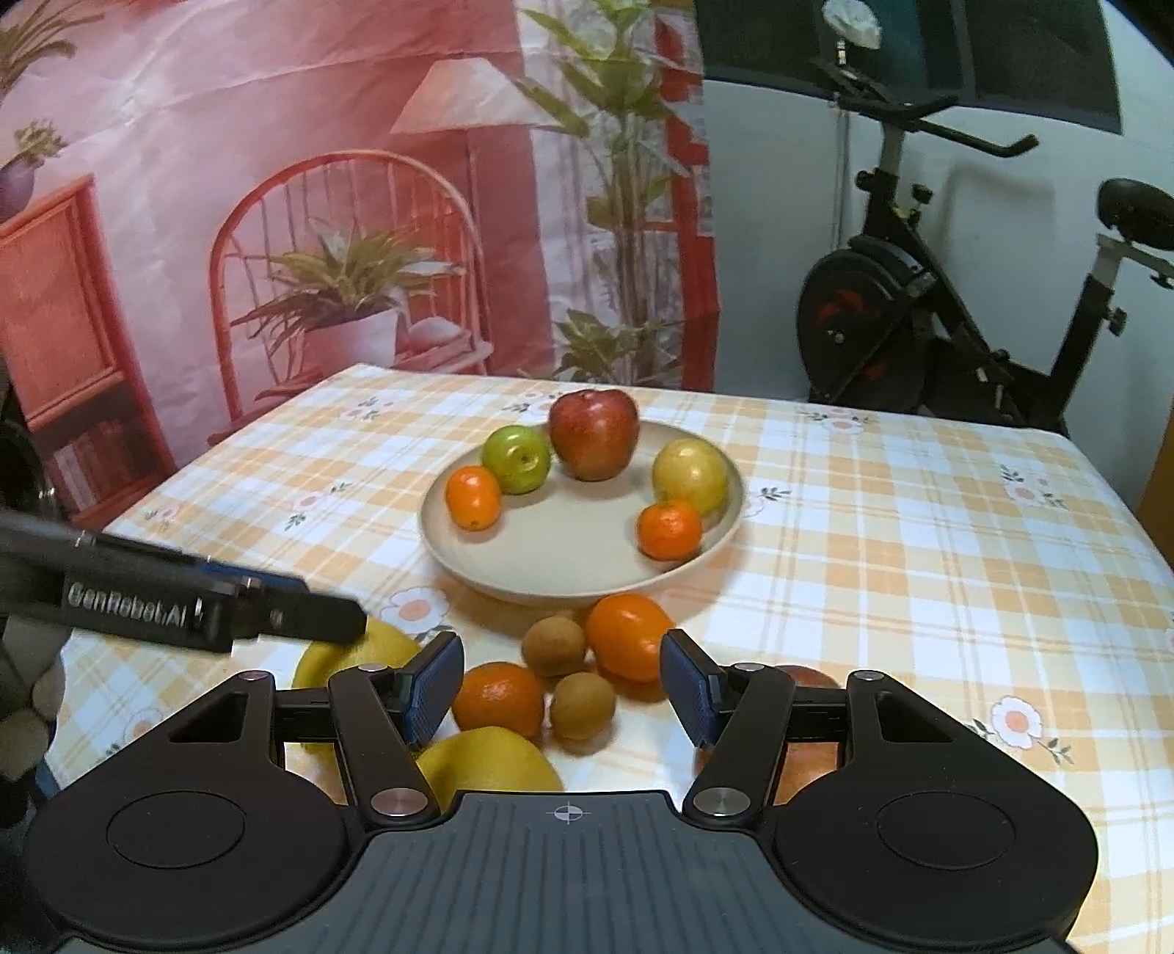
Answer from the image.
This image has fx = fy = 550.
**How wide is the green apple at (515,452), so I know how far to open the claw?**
around 4.0 centimeters

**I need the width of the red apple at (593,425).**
around 5.7 centimeters

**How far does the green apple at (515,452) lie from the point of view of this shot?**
around 34.5 centimeters

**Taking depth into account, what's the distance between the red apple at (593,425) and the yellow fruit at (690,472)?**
around 7.1 centimeters

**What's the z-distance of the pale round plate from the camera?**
around 32.0 centimeters

